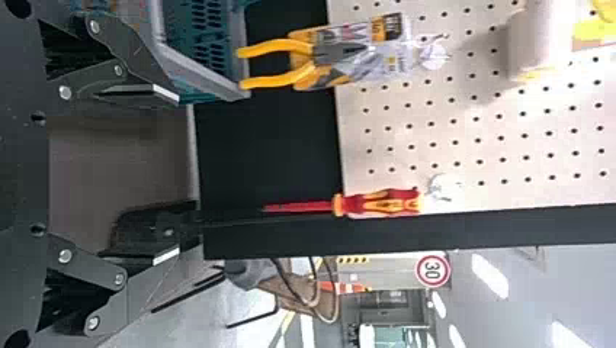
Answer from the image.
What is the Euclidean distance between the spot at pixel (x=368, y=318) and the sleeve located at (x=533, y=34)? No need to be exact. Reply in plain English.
About 5.0 m, straight-line.

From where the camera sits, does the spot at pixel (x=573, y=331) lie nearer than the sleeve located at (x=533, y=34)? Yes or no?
no

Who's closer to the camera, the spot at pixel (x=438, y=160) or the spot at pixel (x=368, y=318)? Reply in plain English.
It looks like the spot at pixel (x=438, y=160) is nearer.

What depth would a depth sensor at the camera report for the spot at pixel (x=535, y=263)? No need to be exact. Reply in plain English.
Roughly 3.5 m.

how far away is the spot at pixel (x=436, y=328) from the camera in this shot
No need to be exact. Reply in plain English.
Close to 4.2 m.

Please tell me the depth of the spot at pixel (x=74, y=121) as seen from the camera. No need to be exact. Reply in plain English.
0.3 m or so.

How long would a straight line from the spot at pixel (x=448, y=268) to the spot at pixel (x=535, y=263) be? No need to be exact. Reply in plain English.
About 1.3 m.

